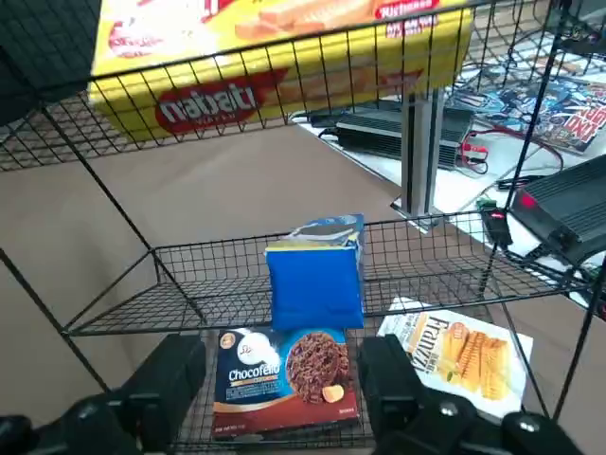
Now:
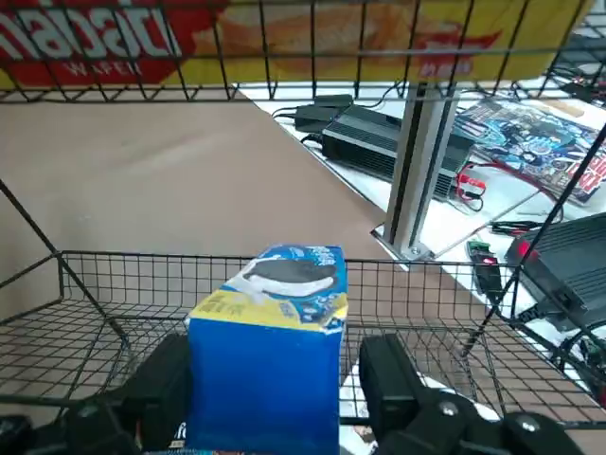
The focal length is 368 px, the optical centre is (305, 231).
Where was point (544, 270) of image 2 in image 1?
[544, 215]
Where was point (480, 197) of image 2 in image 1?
[484, 161]
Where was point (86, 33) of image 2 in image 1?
[211, 103]
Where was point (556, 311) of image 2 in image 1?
[559, 247]
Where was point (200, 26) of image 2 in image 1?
[269, 91]
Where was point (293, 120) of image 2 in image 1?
[308, 119]
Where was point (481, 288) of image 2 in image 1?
[492, 238]
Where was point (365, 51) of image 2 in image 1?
[355, 90]
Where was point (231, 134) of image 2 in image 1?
[256, 140]
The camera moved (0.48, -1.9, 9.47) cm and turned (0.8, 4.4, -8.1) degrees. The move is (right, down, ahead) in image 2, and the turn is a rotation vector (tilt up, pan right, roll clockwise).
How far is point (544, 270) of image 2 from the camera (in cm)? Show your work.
Same point in image 1: (544, 215)
Lens distortion: small
Without the rotation = (544, 215) rotated by (-0.8, -4.4, 8.1) degrees = (505, 251)
Shift in x = 505 − 544 = -39 px
Pixels from centre = 505 − 305 = 200 px
Depth = (focal length × move right − pixels from centre × move ahead) / shift = (368 × 0.48 − 200 × 9.47) / (-39) = (176.64 − 1894) / (-39) = -1717.36 / (-39) = 44.0 cm
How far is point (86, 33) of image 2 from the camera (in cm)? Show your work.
Same point in image 1: (211, 103)
Lens distortion: small
Without the rotation = (211, 103) rotated by (-0.8, -4.4, 8.1) degrees = (200, 92)
Shift in x = 200 − 86 = 114 px
Pixels from centre = 200 − 305 = -105 px
Depth = (focal length × move right − pixels from centre × move ahead) / shift = (368 × 0.48 − (-105) × 9.47) / 114 = (176.64 − (-994.35)) / 114 = 1170.99 / 114 = 10.3 cm
